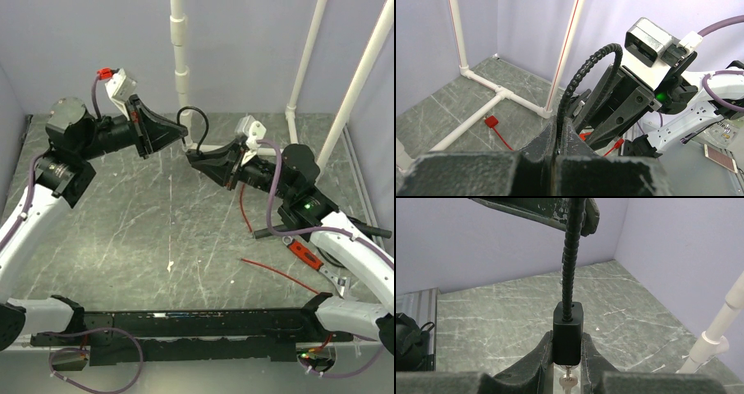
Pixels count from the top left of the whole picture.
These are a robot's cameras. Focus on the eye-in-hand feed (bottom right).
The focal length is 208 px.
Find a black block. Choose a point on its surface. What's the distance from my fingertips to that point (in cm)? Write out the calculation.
Where the fingertips would meet: pixel (569, 337), depth ≈ 14.9 cm
Black block: pixel (567, 333), depth ≈ 12.2 cm
Ahead = object depth - fingertip depth = 12.2 - 14.9 = -2.7 cm
Right of the fingertips ≈ 0.0 cm
Down from the fingertips ≈ -0.6 cm
Straight-line distance = sqrt(ahead^2 + right^2 + down^2) = sqrt((-2.7)^2 + 0.0^2 + (-0.6)^2) = 2.8 cm
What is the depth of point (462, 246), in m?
0.647
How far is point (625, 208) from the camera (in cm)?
79.9
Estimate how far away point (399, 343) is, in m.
0.409
